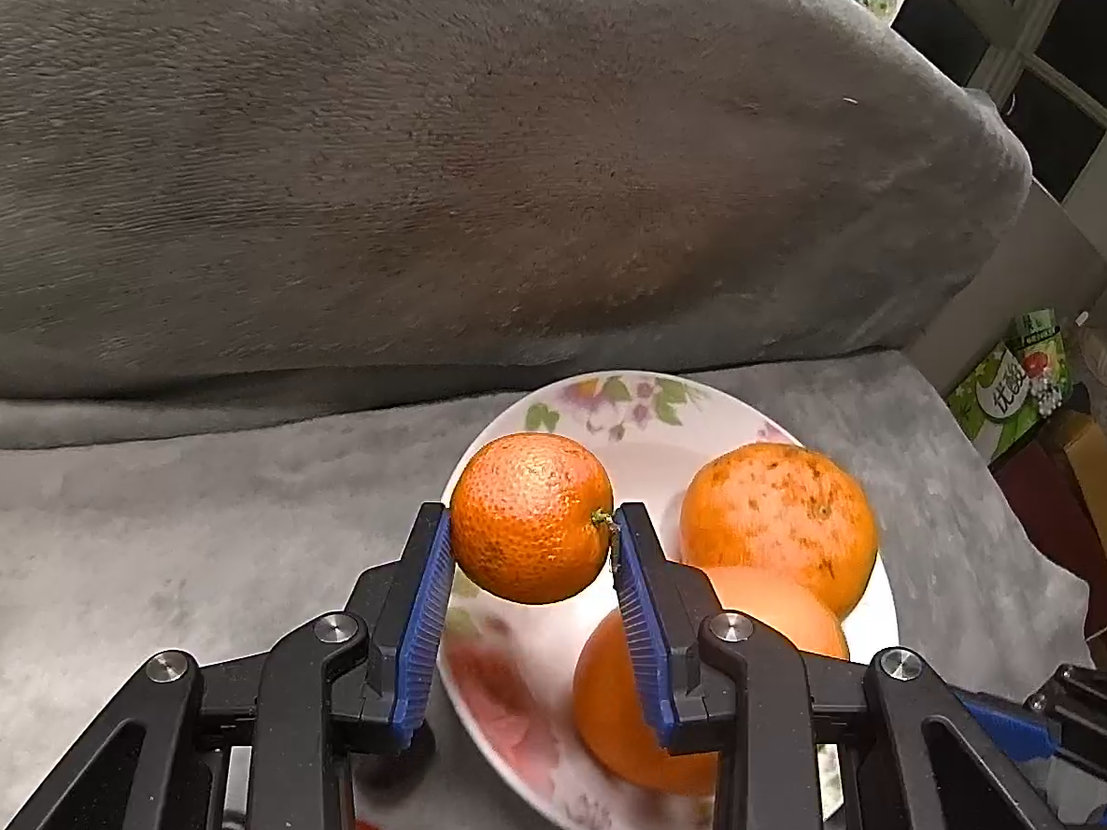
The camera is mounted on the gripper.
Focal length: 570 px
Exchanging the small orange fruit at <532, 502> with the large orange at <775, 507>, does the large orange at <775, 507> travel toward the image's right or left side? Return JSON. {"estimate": "left"}
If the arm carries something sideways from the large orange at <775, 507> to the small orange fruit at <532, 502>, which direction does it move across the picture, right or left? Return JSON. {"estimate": "left"}
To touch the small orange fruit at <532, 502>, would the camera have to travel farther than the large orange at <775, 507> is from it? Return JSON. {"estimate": "no"}
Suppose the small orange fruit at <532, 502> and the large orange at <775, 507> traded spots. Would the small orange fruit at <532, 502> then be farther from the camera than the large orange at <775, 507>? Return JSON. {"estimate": "yes"}
